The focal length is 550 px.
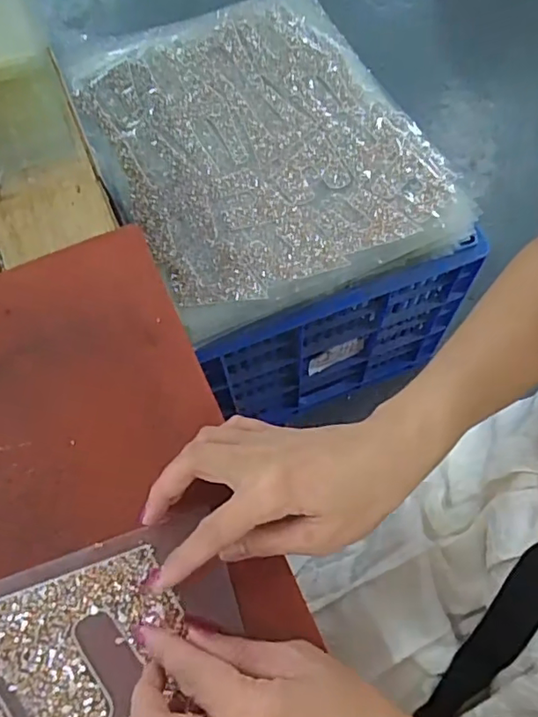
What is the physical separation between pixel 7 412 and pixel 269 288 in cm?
35.3

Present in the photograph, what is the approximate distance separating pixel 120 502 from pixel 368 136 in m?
0.598

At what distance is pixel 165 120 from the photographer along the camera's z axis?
0.761 meters

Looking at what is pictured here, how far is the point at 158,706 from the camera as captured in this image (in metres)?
0.285

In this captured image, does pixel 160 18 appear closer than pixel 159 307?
No

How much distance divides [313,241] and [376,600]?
418 millimetres

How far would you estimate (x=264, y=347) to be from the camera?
30.99 inches

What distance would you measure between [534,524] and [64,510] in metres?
0.320

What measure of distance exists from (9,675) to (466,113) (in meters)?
1.505

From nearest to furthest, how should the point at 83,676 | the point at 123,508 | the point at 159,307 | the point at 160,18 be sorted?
the point at 83,676
the point at 123,508
the point at 159,307
the point at 160,18

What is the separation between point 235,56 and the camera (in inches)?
31.53

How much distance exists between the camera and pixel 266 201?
717 mm

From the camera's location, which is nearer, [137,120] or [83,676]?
[83,676]

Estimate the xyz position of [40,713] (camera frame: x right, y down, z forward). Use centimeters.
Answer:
(-12.7, 19.6, 32.9)

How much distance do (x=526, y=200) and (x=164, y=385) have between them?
1150 millimetres

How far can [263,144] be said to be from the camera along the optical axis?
74.9 cm

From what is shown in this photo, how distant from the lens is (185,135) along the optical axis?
757 mm

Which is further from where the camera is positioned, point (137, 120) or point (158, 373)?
point (137, 120)

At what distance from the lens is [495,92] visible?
1465mm

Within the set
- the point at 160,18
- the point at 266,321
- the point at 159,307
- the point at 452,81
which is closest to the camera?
the point at 159,307

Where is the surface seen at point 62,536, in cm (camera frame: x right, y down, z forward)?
(-13.1, 11.2, 36.6)

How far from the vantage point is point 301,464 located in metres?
0.322

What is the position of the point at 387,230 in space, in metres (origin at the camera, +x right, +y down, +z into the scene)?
(0.152, -0.164, 0.691)
